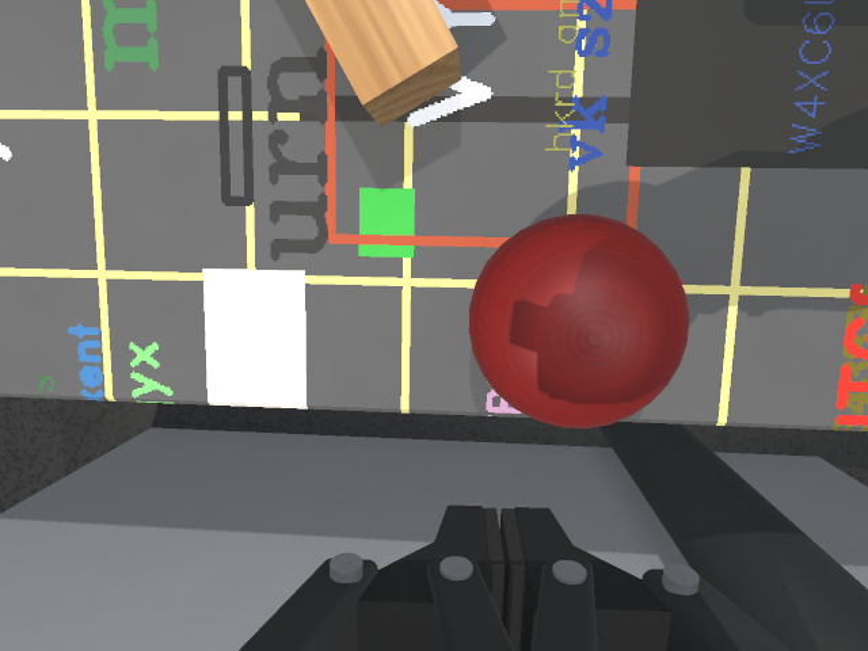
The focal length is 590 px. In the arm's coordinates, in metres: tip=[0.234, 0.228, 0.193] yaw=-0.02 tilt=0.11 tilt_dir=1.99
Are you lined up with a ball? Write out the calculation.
Ball: at (578, 320)
Spot straight below the gripper: (485, 384)
Offset right in the picture ~ 0.022 m
Offset up in the picture ~ 0.034 m
Picture right, in the arm's axes = (cos(yaw), sin(yaw)) = (cos(-0.02), sin(-0.02)) = (1.000, -0.020)
Picture up, in the arm's axes = (-sin(yaw), cos(yaw)) = (0.020, 1.000)
Move = offset right * picture right + offset up * picture up = 0.022 * (1.000, -0.020) + 0.034 * (0.020, 1.000) = (0.023, 0.034) m
New position = tip + move = (0.234, 0.228) + (0.023, 0.034) = (0.257, 0.262) m
Distance to move = sqrt(0.023**2 + 0.034**2) = 0.041 m
Lined up (within 0.02 m)? 0.041 >= 0.02, so no
